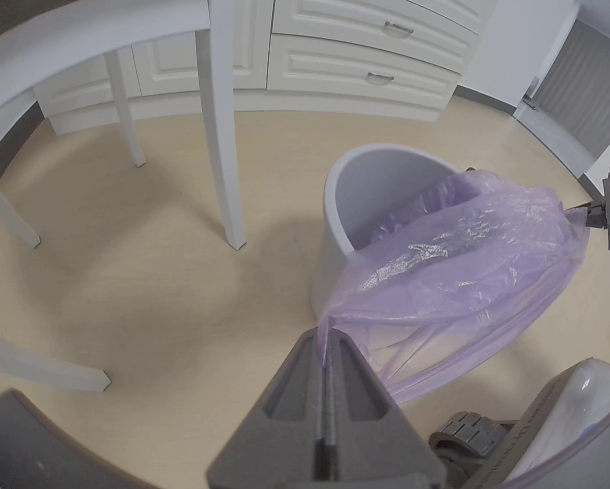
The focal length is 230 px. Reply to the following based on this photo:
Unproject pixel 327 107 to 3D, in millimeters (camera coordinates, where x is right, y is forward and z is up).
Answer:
(77, 741, 500)

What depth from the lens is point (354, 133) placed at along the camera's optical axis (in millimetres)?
698

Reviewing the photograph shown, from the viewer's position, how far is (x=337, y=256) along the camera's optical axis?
0.573 feet

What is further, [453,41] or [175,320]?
[453,41]

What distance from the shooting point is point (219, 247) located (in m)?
0.41

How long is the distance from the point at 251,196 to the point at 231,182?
207 millimetres

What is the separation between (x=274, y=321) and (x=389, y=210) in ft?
0.82

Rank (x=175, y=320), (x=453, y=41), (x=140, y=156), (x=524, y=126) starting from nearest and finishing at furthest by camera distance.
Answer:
1. (x=175, y=320)
2. (x=140, y=156)
3. (x=453, y=41)
4. (x=524, y=126)

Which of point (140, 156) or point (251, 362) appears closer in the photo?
point (251, 362)

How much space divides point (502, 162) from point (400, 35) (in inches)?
30.64

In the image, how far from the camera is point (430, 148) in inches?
29.01

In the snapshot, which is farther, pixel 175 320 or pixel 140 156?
pixel 140 156

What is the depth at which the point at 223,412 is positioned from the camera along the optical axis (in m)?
0.28

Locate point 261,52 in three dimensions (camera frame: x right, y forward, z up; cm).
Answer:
(-13.9, 52.0, 54.8)

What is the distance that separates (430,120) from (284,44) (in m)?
0.75

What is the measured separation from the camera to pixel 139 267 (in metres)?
0.37

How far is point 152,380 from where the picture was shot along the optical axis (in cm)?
28.1

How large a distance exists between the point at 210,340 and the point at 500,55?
7.648 feet

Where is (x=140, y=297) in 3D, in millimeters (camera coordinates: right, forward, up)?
(-278, 340, -95)

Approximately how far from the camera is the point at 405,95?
728mm

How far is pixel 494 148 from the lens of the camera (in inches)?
35.04

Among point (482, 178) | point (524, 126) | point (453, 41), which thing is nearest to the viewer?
point (482, 178)

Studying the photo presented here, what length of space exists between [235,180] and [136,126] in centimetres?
60.7
